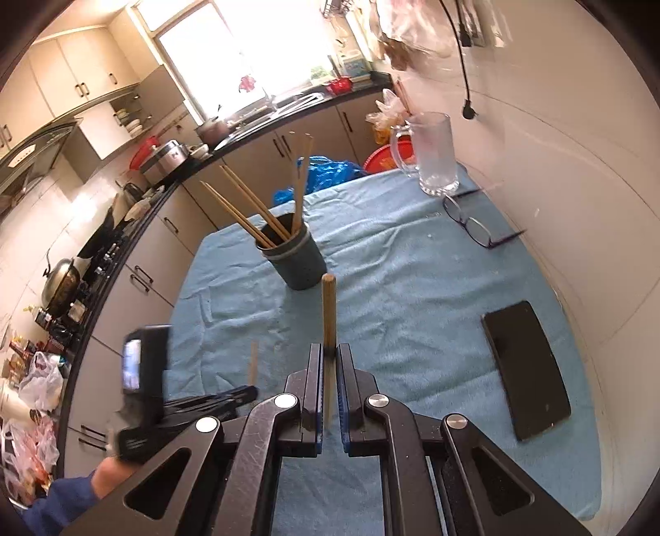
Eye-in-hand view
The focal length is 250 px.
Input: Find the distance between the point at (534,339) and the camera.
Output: 0.217m.
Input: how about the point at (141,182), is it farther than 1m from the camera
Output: Yep.
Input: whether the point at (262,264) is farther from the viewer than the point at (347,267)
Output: Yep.
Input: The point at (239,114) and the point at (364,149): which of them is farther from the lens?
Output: The point at (239,114).
